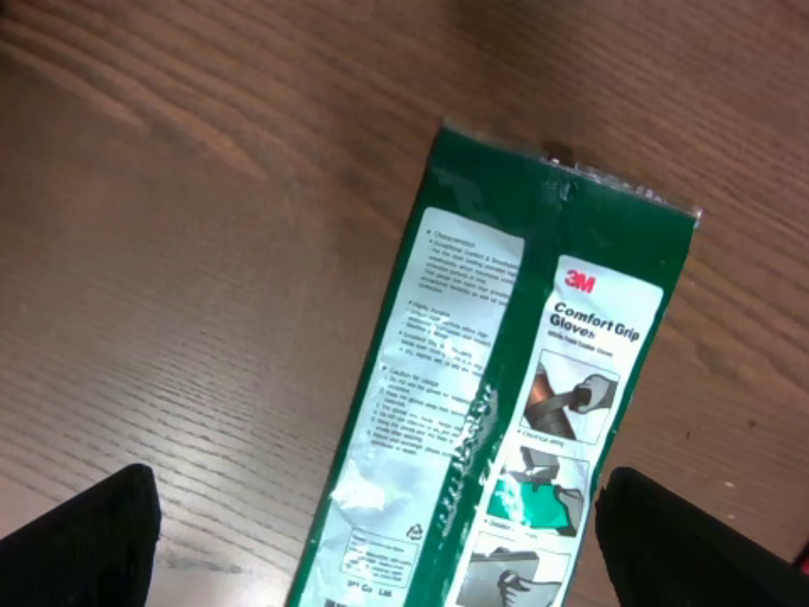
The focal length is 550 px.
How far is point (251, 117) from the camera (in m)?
0.260
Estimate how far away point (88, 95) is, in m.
0.252
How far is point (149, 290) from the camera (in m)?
0.259
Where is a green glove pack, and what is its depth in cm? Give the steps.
Pixel: (541, 258)
Endpoints: (364, 364), (610, 442)
Span in pixels = √((610 − 364)² + (442 − 364)²) = 258 px
True span ≈ 13.3 cm
Depth = focal length × true span / span in pixels = 550 × 13.3 / 258 = 28.4 cm
